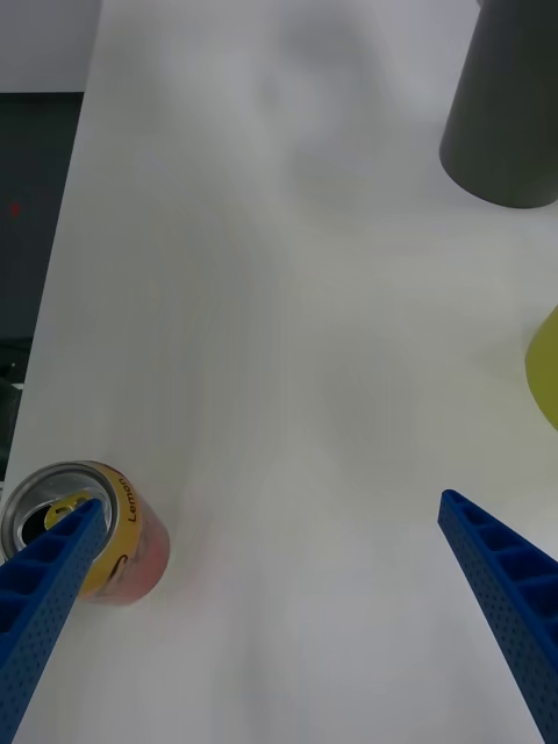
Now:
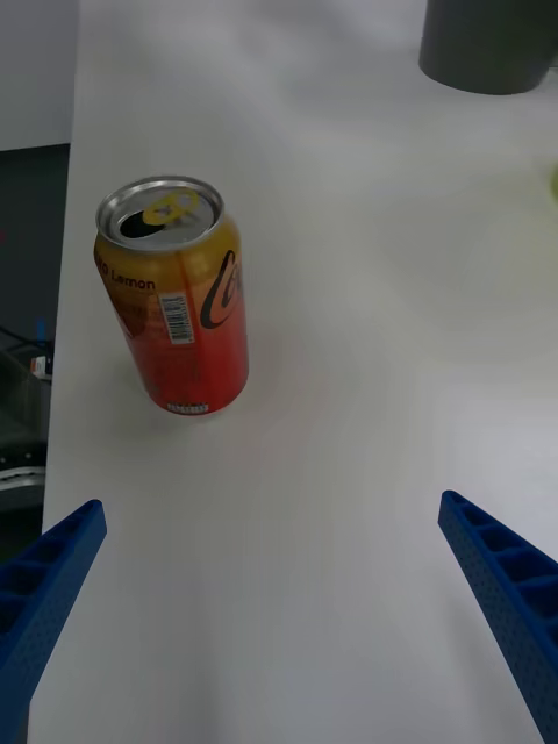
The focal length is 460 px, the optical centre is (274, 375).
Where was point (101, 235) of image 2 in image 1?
[3, 539]
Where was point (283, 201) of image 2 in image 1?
[252, 336]
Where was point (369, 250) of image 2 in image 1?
[320, 415]
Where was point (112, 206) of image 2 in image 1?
[20, 499]
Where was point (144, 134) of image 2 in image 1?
[137, 217]
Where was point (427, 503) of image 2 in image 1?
[292, 730]
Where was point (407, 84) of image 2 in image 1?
[422, 179]
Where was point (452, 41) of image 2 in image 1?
[474, 148]
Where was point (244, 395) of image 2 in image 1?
[160, 582]
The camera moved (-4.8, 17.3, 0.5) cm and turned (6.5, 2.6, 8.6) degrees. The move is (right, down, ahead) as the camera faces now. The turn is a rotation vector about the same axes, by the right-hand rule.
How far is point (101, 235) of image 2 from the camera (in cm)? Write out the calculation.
In image 1: (3, 539)
Lens distortion: small
With the camera's turn undone = (3, 539) rotated by (-6.5, -2.6, -8.6) degrees = (-8, 651)
Shift in y = 651 − 235 = 416 px
Pixels from centre = 651 − 375 = 276 px
Depth = (focal length × move down − pixels from centre × move ahead) ÷ shift = (460 × 17.3 − 276 × 0.5) ÷ 416 = (7958 − 138) ÷ 416 = 7820 ÷ 416 = 18.8 cm
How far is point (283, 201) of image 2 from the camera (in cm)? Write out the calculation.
In image 1: (252, 336)
Lens distortion: small
With the camera's turn undone = (252, 336) rotated by (-6.5, -2.6, -8.6) degrees = (229, 393)
Shift in y = 393 − 201 = 192 px
Pixels from centre = 393 − 375 = 18 px
Depth = (focal length × move down − pixels from centre × move ahead) ÷ shift = (460 × 17.3 − 18 × 0.5) ÷ 192 = (7958 − 9) ÷ 192 = 7949 ÷ 192 = 41.4 cm
